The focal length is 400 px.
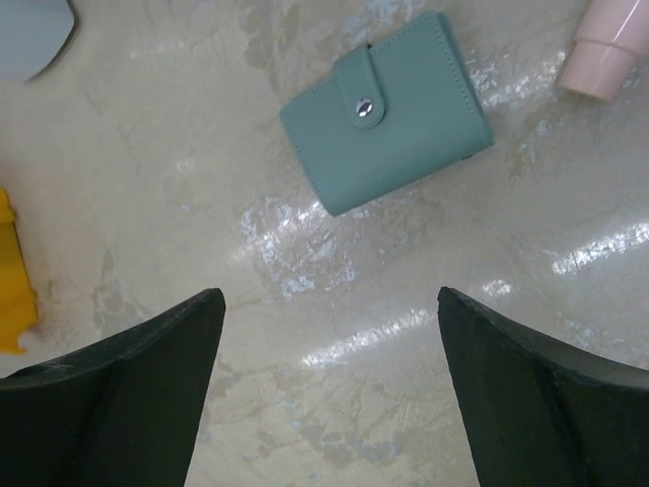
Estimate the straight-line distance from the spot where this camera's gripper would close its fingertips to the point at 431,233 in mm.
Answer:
120

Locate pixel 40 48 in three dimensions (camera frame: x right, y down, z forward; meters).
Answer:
(-0.226, -0.156, 0.305)

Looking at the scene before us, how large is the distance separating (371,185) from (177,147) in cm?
16.0

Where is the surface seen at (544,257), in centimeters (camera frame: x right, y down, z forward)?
(12.1, 0.4, 22.7)

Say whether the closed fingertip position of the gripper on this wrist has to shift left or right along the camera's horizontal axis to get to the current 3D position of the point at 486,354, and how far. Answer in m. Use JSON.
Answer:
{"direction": "right", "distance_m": 0.042}

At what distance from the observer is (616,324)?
0.223 meters

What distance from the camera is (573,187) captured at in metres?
0.212

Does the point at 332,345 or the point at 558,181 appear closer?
the point at 558,181

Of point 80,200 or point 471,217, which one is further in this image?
point 80,200

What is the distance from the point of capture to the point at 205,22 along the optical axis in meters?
0.265

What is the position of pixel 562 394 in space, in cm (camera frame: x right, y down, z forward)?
(4.0, 2.5, 6.9)

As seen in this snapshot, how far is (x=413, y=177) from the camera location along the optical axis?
228 mm

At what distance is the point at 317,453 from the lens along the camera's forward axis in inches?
13.19

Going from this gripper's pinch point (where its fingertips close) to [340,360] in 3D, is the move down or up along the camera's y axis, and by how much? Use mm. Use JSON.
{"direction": "down", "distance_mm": 65}

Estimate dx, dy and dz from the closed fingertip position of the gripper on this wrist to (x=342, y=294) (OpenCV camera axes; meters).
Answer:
(0.008, 0.014, 0.134)

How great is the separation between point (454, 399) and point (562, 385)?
222 mm

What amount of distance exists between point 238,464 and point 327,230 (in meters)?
0.255

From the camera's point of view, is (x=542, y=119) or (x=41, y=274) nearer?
(x=542, y=119)

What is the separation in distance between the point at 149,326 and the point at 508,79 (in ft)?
0.683

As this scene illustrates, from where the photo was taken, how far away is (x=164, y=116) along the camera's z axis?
0.298m

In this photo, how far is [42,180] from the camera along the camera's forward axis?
1.216 feet

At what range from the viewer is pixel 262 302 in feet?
1.025

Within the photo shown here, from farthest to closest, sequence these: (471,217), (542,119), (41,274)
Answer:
(41,274), (471,217), (542,119)

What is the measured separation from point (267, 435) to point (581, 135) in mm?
327

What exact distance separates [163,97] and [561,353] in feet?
0.994

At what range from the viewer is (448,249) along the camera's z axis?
246 mm

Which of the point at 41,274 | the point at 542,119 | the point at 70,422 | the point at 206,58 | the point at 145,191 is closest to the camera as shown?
the point at 70,422
